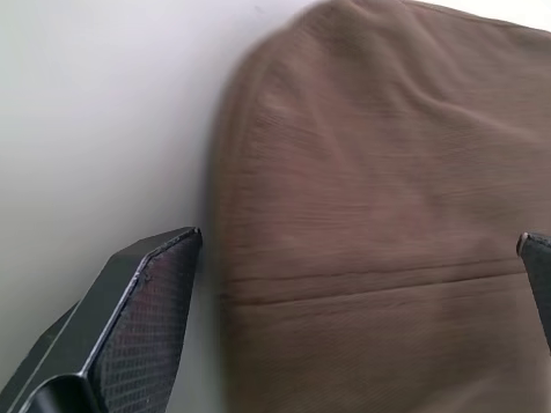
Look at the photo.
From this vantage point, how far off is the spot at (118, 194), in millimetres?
The depth is 97 millimetres.
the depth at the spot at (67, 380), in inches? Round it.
2 inches.
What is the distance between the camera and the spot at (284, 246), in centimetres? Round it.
Depth: 10 centimetres.
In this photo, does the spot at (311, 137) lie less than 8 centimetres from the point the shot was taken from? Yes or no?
No
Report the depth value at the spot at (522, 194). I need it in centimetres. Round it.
I'd estimate 13 centimetres.
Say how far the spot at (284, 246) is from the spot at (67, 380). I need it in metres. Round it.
That's roughly 0.05 metres.
